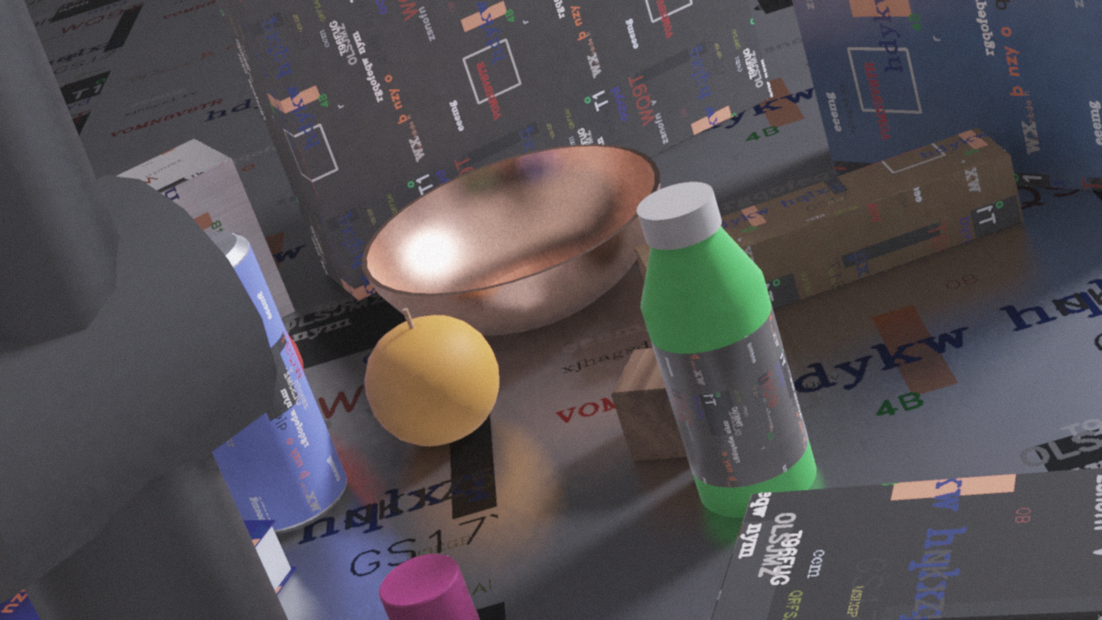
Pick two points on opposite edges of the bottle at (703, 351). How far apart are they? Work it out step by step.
True size ≈ 4.8 cm
Opposite edges: (659, 365), (777, 330)
Size in the image = √((777 − 659)² + (365 − 330)²) = 123 px
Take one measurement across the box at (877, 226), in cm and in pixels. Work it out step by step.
True size ≈ 5.2 cm
Opposite edges: (858, 170), (892, 267)
Size in the image = √((892 − 858)² + (267 − 170)²) = 103 px
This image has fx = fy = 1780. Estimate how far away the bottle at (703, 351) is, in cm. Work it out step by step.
Depth = focal length × true size ÷ size in the image = 1780 × 4.8 ÷ 123 = 69.5 cm
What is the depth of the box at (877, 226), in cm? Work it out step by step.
Depth = focal length × true size ÷ size in the image = 1780 × 5.2 ÷ 103 = 89.9 cm
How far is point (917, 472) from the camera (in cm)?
70.7
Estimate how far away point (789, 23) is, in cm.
120.2
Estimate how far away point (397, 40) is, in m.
0.976
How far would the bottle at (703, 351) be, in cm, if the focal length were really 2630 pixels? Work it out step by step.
Depth = focal length × true size ÷ size in the image = 2630 × 4.8 ÷ 123 = 102.6 cm
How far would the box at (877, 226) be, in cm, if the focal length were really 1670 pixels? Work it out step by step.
Depth = focal length × true size ÷ size in the image = 1670 × 5.2 ÷ 103 = 84.3 cm
